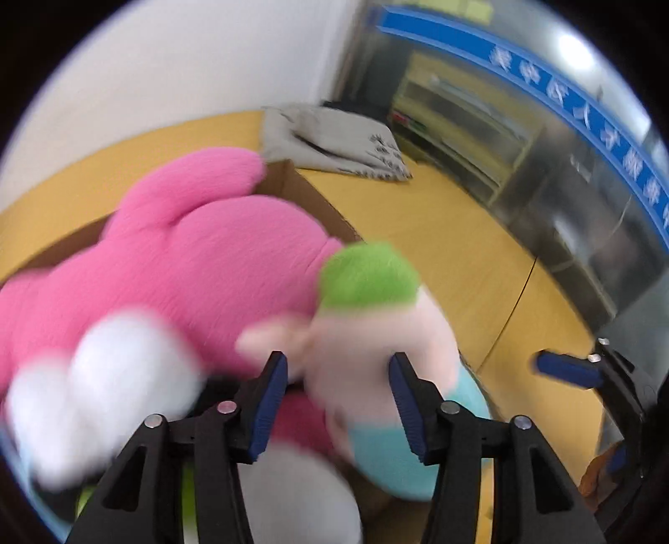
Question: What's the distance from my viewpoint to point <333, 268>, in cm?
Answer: 13.5 centimetres

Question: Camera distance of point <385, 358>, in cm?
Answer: 12.2 centimetres

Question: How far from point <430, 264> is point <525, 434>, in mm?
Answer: 341 millimetres

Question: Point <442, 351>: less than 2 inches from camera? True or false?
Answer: false

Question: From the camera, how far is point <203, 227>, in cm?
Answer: 13.9 centimetres

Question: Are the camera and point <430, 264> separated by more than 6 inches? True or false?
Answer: true

